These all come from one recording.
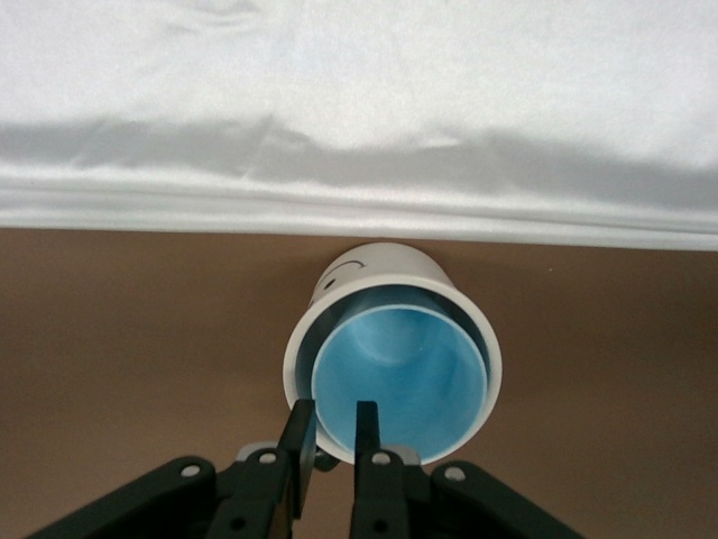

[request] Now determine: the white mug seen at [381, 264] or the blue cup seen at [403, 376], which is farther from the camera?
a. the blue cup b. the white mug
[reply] a
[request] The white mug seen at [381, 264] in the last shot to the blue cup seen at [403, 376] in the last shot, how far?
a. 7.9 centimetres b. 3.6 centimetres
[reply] a
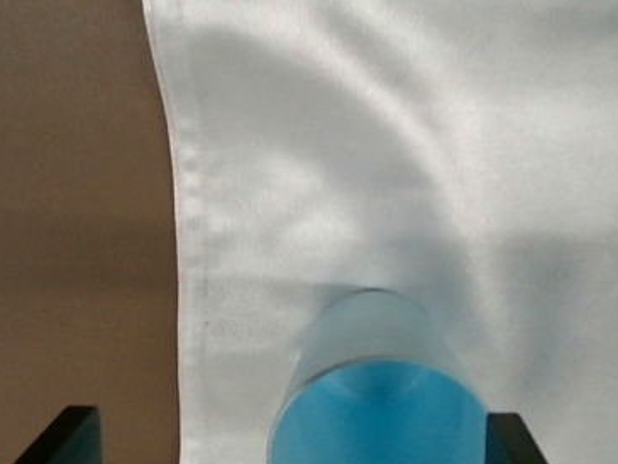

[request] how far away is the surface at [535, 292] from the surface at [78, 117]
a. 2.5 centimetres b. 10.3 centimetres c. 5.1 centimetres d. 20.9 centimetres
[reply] d
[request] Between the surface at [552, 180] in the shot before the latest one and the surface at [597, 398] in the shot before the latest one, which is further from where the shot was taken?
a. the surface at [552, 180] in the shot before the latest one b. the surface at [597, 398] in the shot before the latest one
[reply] b
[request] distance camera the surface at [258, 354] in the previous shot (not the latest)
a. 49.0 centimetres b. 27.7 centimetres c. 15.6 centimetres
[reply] b
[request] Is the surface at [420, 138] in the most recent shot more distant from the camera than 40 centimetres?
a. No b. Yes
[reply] a
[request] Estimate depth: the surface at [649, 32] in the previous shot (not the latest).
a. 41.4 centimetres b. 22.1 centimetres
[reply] b
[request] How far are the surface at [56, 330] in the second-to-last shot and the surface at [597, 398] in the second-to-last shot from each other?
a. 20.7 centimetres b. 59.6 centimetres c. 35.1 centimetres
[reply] c
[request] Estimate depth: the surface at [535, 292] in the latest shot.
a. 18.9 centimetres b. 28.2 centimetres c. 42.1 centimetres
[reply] b
